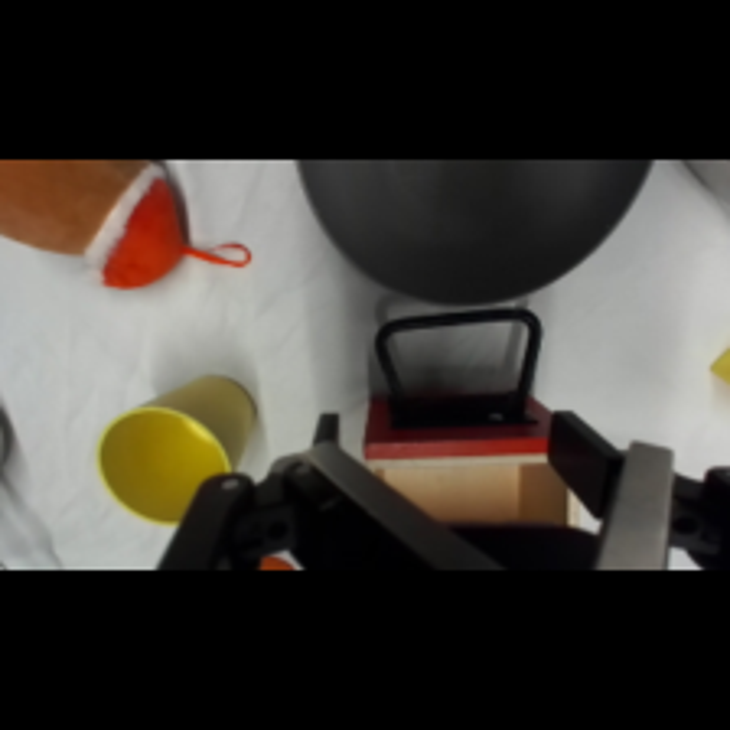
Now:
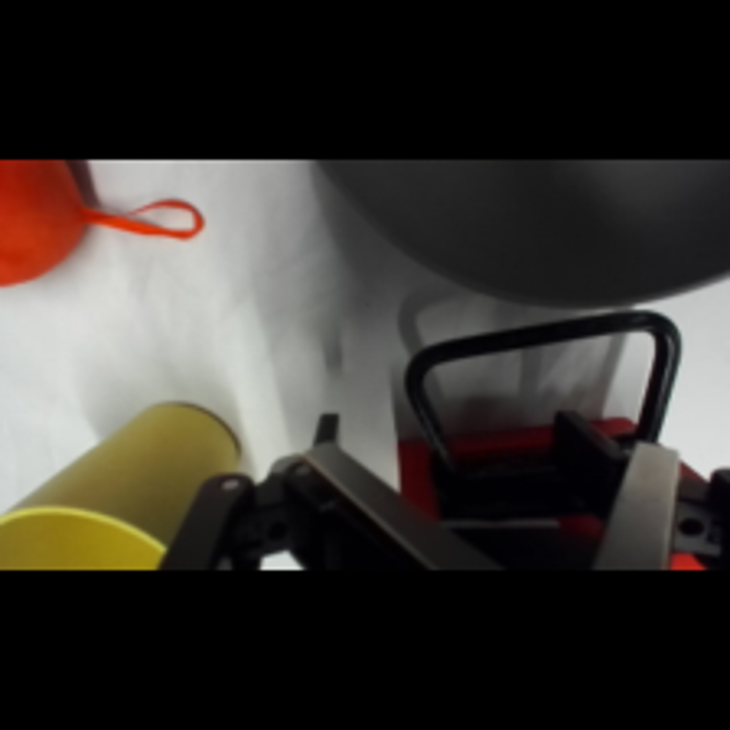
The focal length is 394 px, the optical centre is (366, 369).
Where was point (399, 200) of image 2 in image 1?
[363, 247]
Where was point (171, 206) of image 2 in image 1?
[233, 247]
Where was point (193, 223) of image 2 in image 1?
[245, 257]
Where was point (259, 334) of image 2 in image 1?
[277, 329]
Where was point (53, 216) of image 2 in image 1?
[169, 248]
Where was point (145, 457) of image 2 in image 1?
[201, 396]
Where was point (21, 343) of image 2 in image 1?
[120, 329]
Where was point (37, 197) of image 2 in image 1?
[164, 237]
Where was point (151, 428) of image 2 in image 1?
[203, 384]
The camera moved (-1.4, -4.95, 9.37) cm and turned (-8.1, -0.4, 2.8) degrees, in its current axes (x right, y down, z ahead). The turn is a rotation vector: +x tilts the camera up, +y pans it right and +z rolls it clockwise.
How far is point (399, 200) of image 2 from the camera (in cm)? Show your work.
In image 1: (363, 247)
Lens distortion: small
Without the rotation = (363, 247) rotated by (8.1, 0.4, -2.8) degrees = (358, 183)
Disparity in x = 358 − 399 = -41 px
Pixels from centre = 358 − 366 = -8 px
Depth = (focal length × move right − pixels from centre × move ahead) ÷ disparity = (394 × (-1.4) − (-8) × 9.37) ÷ (-41) = (-551.6 − (-74.96)) ÷ (-41) = -476.64 ÷ (-41) = 11.6 cm
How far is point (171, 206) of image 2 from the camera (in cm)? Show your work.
In image 1: (233, 247)
Lens distortion: small
Without the rotation = (233, 247) rotated by (8.1, 0.4, -2.8) degrees = (221, 190)
Disparity in x = 221 − 171 = 50 px
Pixels from centre = 221 − 366 = -145 px
Depth = (focal length × move right − pixels from centre × move ahead) ÷ disparity = (394 × (-1.4) − (-145) × 9.37) ÷ 50 = (-551.6 − (-1358.65)) ÷ 50 = 807.05 ÷ 50 = 16.1 cm
